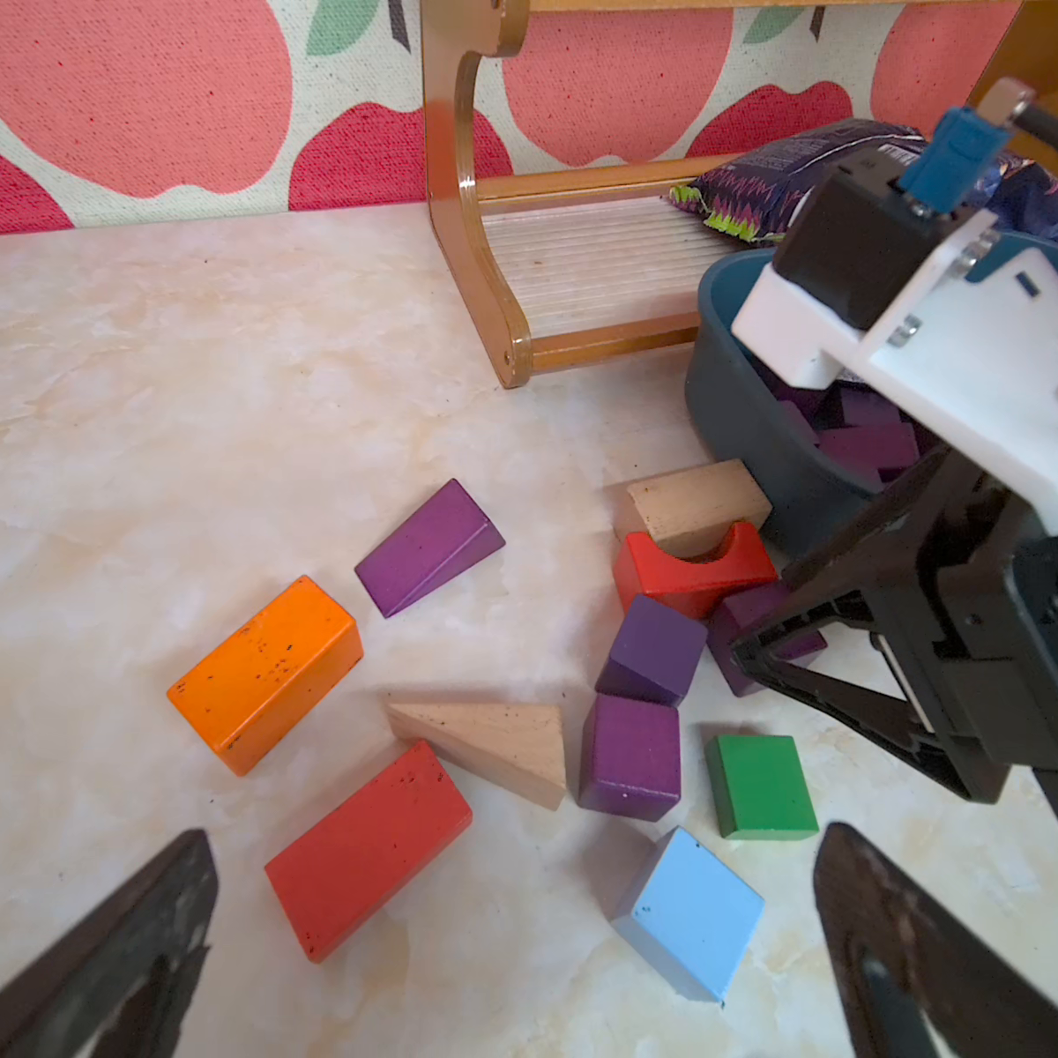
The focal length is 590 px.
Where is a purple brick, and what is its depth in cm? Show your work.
Pixel: (450, 534)
Edge pixels: (365, 587), (481, 510)
Apparent size = √((481 − 365)² + (587 − 510)²) = 139 px
Physical size ≈ 5.8 cm
Depth = focal length × physical size ÷ apparent size = 590 × 5.8 ÷ 139 = 24.6 cm
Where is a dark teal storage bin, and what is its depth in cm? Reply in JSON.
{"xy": [815, 494], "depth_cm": 23.9}
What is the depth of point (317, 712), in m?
0.226
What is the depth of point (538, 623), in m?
0.254
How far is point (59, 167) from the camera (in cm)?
40.5
